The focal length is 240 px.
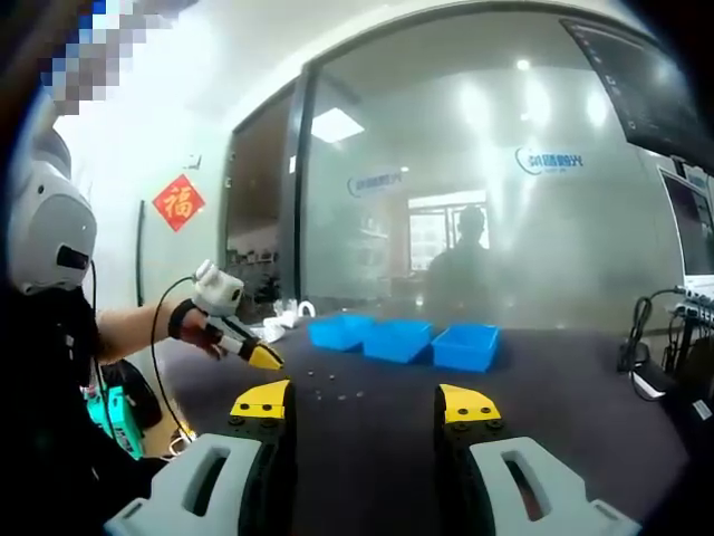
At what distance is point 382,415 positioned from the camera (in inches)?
10.60

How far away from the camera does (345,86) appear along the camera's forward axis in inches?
35.49

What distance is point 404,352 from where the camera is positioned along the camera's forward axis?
0.457 m

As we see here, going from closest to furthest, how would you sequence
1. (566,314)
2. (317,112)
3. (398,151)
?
(566,314)
(398,151)
(317,112)

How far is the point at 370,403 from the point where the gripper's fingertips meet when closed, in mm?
218

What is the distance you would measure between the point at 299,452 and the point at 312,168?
3.602 feet

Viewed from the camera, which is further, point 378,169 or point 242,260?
point 242,260

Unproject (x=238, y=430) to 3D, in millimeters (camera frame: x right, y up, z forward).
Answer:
(-45, -54, 59)

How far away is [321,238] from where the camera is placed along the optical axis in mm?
1002

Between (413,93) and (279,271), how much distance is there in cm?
100.2

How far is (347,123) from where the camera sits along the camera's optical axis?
90.3cm

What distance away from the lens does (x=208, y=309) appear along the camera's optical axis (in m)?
0.285

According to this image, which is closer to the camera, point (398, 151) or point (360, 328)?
point (360, 328)

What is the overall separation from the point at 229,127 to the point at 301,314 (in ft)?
5.839

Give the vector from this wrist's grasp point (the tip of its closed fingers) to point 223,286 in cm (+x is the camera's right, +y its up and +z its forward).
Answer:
(-22.5, 3.8, 17.2)

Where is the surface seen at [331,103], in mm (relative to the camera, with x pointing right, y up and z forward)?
(-187, 859, 948)

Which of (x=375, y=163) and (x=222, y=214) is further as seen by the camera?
(x=222, y=214)

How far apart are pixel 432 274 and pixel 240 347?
61.5 cm

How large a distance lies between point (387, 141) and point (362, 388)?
32.95 inches

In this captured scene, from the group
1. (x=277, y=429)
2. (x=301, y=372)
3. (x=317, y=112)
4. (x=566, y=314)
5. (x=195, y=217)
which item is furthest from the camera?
(x=195, y=217)

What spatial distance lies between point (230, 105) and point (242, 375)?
2244 mm

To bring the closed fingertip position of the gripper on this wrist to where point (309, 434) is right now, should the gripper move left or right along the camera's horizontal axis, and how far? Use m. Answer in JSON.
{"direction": "left", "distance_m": 0.081}

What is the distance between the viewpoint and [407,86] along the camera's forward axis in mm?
737

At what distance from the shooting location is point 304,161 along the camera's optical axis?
103.9 centimetres

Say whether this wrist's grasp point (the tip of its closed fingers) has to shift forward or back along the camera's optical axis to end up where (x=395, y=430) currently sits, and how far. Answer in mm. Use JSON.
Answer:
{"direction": "forward", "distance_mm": 108}

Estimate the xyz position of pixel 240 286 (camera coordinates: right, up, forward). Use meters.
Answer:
(-0.200, -0.019, 0.329)

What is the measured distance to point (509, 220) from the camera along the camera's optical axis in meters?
0.610
